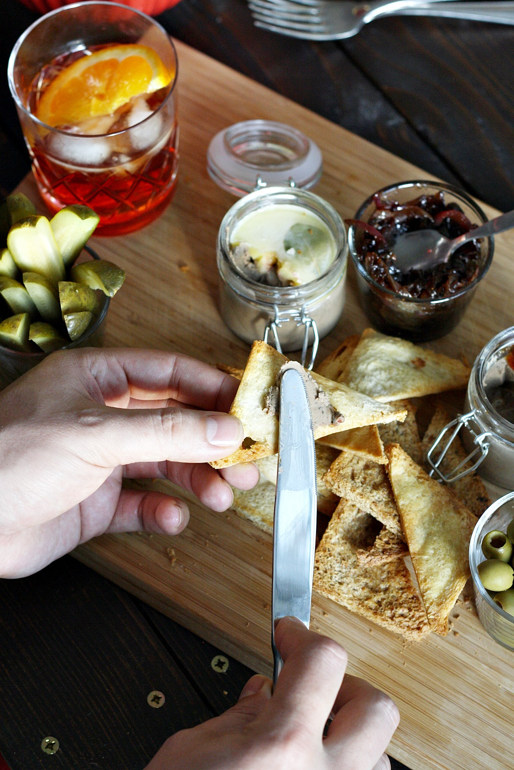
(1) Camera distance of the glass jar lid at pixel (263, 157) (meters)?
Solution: roughly 0.643 m
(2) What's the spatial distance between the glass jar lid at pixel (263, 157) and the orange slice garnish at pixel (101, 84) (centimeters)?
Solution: roughly 11.3 cm
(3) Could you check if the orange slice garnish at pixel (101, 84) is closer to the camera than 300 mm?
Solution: no
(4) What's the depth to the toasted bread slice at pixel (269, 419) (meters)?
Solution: roughly 0.493 m
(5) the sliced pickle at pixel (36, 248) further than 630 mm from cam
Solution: no
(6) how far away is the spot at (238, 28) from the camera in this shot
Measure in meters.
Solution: roughly 0.715 m
